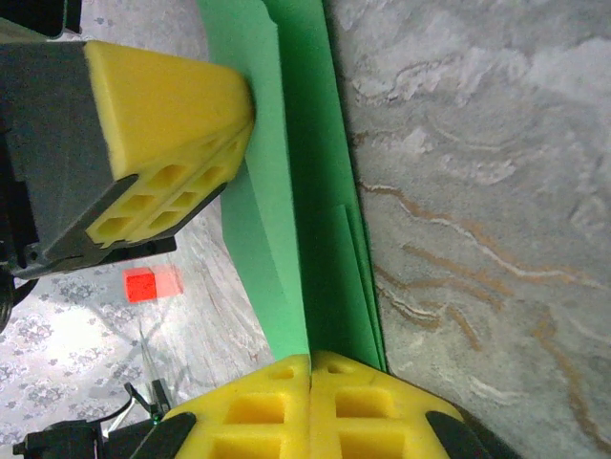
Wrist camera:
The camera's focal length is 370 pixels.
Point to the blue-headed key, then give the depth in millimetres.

I can't answer that: there isn't a blue-headed key in the photo.

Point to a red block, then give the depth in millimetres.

139,283, 420 millimeters

